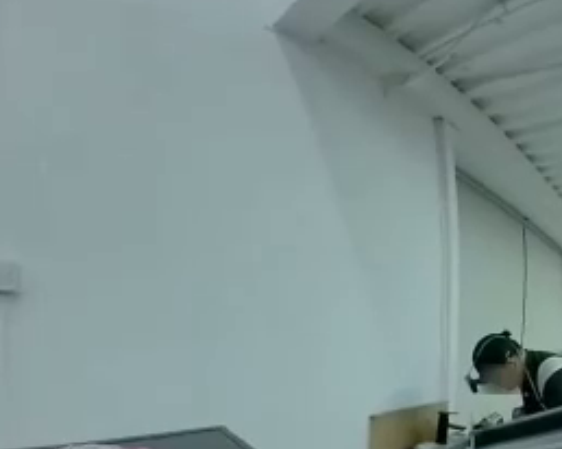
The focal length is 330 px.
### Need depth of point (277, 295) from the camera. Reply in plain English.
Point (277, 295) sits about 114.7 centimetres away.

### Estimate the camera's range to point (138, 223). Reply in plain English.
About 97.8 centimetres.

### Can you tell me whether point (419, 262) or point (197, 306) is closer to the camera? Reply in plain English.
Point (197, 306) is nearer the lens.

### i need the depth for point (282, 358)
Reply in plain English.
It's 108.8 centimetres away.

